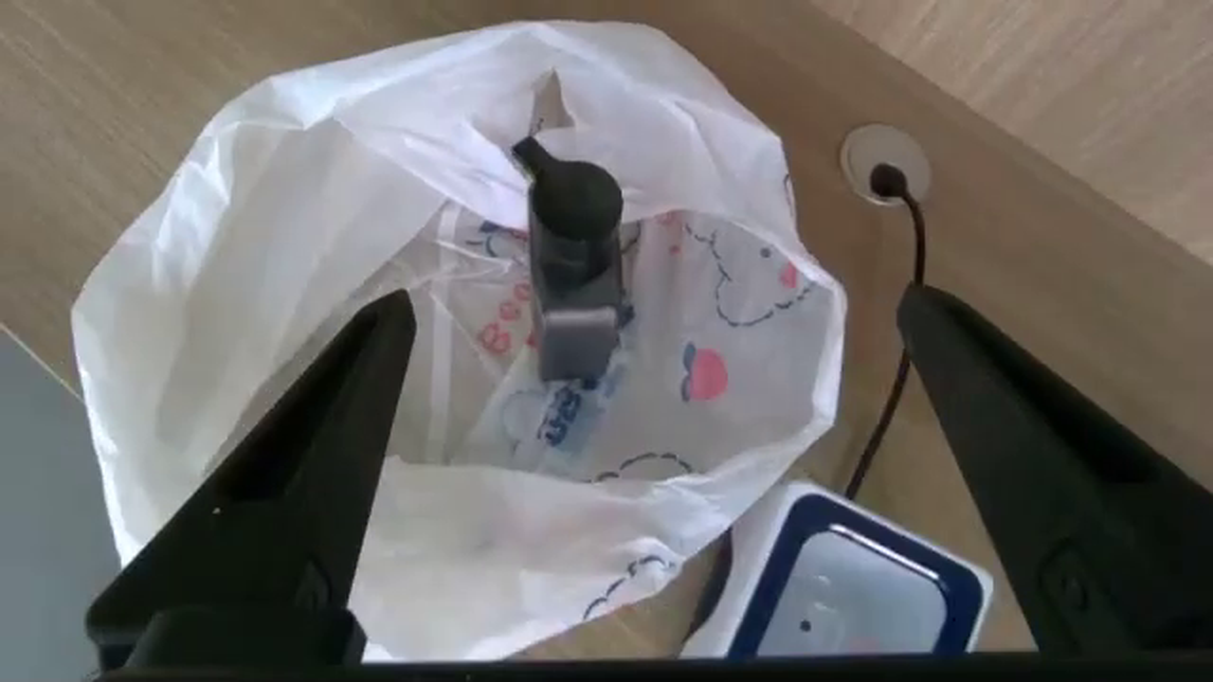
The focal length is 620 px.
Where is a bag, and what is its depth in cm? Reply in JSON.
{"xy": [343, 197], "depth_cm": 31.0}
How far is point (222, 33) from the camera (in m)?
0.400
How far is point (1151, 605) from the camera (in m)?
0.064
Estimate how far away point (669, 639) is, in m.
0.296
